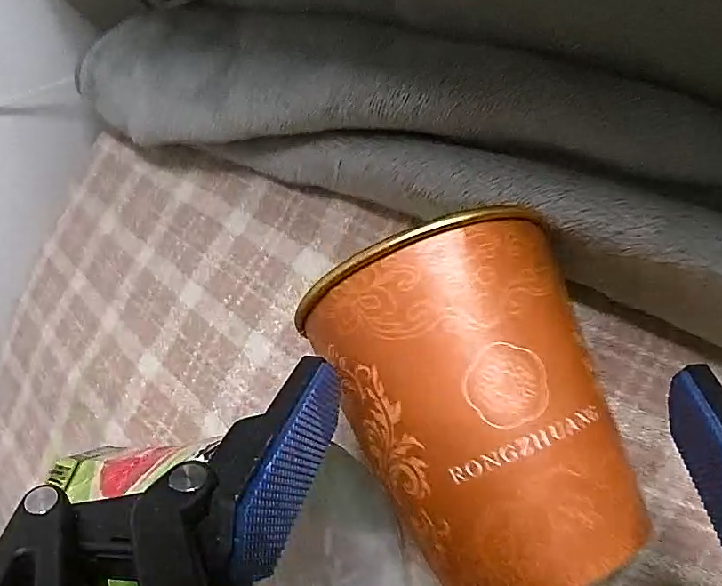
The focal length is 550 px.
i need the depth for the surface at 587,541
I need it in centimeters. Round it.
9 centimetres

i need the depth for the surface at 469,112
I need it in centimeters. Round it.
14 centimetres

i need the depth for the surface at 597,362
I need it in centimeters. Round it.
14 centimetres

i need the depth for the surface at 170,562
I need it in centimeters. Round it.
6 centimetres

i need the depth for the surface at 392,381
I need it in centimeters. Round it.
11 centimetres

